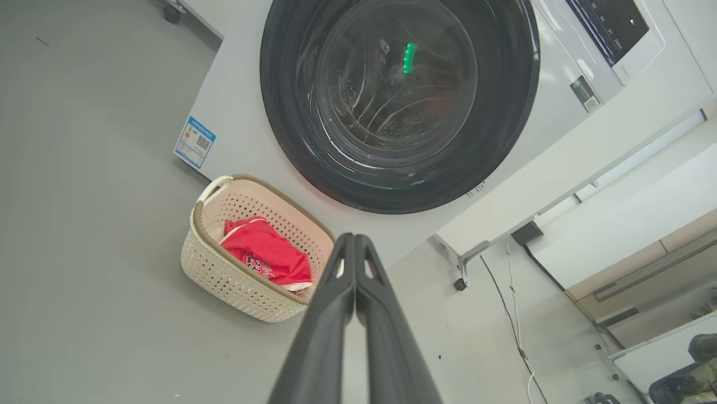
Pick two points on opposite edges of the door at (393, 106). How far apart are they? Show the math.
Actual size ≈ 42.8 cm
Edges: (265, 106), (531, 106)
Size in pixels = 531 - 265 = 266 px
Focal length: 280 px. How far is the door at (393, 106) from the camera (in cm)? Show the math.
Distance = focal length · actual size / size in pixels = 280 · 42.8 / 266 = 45.1 cm
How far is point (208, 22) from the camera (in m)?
0.977
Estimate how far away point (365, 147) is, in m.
0.521
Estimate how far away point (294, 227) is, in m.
0.599
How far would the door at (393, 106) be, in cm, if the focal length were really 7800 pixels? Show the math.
Distance = focal length · actual size / size in pixels = 7800 · 42.8 / 266 = 1255.0 cm
